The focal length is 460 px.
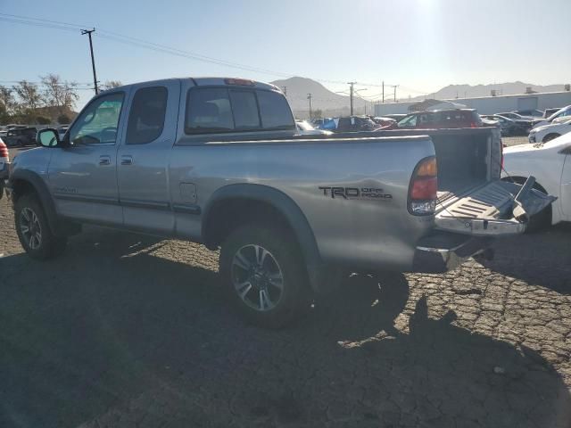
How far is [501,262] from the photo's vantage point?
5.20m

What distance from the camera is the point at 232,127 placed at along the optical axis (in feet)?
15.6

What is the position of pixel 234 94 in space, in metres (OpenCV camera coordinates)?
(-0.54, -1.26, 4.84)

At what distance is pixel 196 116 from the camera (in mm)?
4418

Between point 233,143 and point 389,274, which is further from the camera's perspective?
point 389,274

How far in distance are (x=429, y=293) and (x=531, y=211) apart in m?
1.19

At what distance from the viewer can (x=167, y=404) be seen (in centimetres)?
281

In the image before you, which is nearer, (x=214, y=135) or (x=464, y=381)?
(x=464, y=381)

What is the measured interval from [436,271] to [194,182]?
214 cm

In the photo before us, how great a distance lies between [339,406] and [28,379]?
7.02ft

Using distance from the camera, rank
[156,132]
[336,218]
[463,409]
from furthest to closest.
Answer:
1. [156,132]
2. [336,218]
3. [463,409]

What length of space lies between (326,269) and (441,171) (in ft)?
6.67

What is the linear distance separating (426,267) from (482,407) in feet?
2.85

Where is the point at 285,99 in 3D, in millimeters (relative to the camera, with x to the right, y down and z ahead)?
(-5, -1410, 5637)

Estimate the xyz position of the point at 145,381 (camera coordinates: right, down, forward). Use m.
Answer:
(-0.94, 1.12, 3.08)

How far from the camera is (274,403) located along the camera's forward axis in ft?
9.14

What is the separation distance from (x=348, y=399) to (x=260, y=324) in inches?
46.3

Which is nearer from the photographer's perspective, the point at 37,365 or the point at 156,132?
the point at 37,365

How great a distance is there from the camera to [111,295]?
4.68 meters

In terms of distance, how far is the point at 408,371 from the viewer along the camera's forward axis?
3082 mm

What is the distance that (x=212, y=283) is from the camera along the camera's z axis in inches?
195

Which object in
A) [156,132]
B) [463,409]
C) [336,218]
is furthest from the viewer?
[156,132]

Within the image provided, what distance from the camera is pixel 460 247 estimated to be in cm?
303
